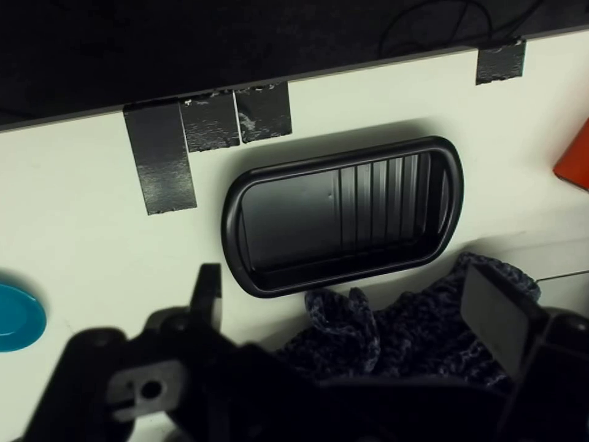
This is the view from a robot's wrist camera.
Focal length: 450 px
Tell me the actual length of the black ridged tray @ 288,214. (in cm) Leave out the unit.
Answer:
25.9
